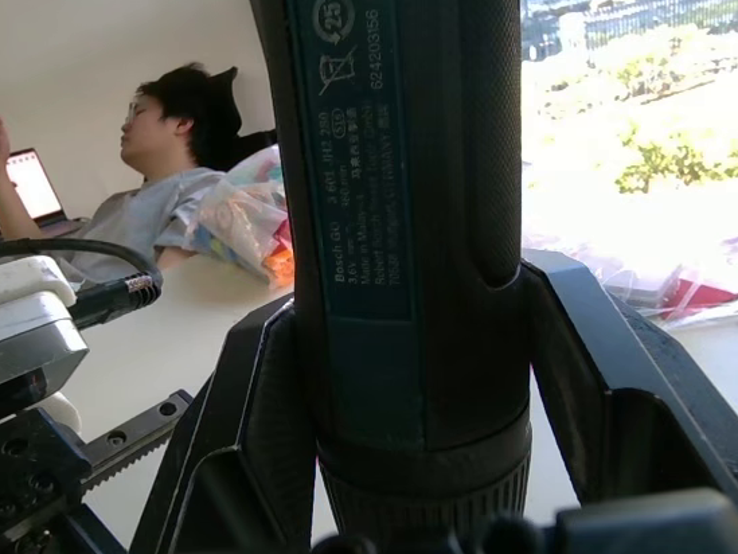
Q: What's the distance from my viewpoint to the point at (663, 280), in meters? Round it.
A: 0.28 meters.
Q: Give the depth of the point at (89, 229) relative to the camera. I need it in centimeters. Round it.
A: 98 centimeters.
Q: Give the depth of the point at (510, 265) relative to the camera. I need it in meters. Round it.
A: 0.07 meters.
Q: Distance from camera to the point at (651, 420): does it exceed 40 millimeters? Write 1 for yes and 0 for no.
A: 1
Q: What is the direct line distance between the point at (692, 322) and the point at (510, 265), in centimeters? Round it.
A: 24 centimeters.
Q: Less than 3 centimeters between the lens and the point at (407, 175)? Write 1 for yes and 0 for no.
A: 0
